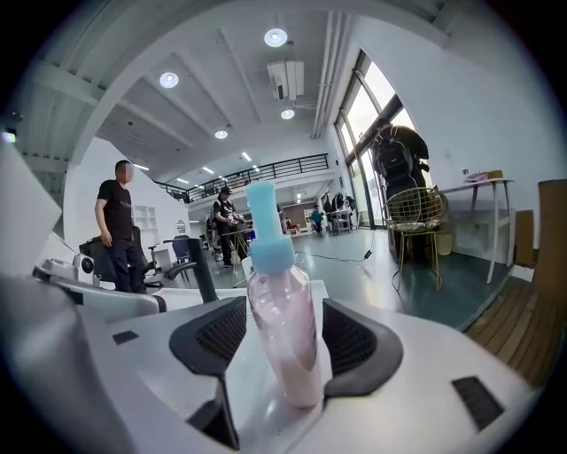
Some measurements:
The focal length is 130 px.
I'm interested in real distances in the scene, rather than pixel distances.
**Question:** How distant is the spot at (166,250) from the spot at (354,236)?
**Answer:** The distance is about 16.7 feet.

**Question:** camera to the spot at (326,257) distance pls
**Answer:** Roughly 6.8 feet.

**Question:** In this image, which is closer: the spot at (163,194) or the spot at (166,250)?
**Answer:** The closer one is the spot at (166,250).

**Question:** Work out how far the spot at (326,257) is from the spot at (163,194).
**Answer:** It comes to 17.1 feet.

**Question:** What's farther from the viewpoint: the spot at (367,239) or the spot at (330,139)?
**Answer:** The spot at (330,139) is further.

